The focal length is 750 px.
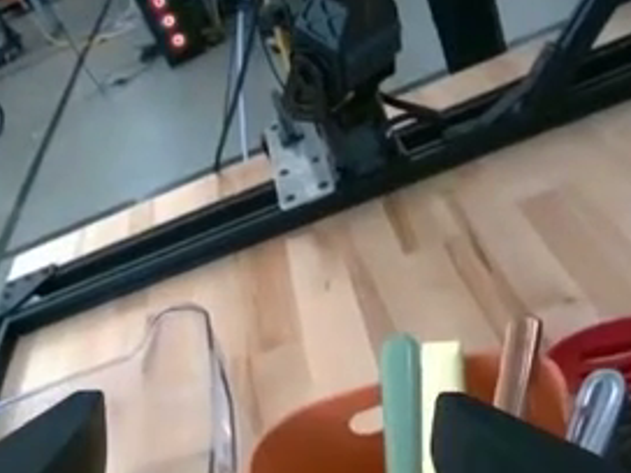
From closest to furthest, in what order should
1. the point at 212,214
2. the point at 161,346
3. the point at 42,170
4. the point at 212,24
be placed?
the point at 161,346 → the point at 212,214 → the point at 42,170 → the point at 212,24

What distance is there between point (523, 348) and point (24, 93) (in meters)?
5.402

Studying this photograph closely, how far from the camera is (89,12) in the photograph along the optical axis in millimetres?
5829

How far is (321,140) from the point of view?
0.732 metres

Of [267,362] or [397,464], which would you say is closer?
[397,464]

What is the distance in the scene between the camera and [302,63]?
599mm

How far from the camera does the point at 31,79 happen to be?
536.0 cm

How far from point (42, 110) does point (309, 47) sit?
4.598m

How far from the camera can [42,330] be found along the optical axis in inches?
26.52

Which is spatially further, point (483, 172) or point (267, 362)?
point (483, 172)

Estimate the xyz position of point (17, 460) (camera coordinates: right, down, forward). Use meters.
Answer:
(-0.032, 0.024, 0.076)

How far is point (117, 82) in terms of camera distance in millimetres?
4650

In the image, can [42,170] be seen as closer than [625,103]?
No

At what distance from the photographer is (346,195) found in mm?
664

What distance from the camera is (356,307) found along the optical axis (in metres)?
0.550

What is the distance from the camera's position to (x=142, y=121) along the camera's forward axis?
3.892 meters

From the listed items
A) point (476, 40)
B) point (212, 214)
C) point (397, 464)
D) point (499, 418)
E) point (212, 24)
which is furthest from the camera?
point (212, 24)

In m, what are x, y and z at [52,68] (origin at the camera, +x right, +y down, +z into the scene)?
(-1.956, -1.247, 5.428)

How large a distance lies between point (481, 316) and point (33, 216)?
321.2 cm

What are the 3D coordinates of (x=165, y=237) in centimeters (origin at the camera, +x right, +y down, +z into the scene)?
(-14.7, 0.1, 71.9)

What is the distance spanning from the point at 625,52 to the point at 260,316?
1.258 ft

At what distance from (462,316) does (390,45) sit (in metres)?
0.223

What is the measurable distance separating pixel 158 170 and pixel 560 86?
2.793m
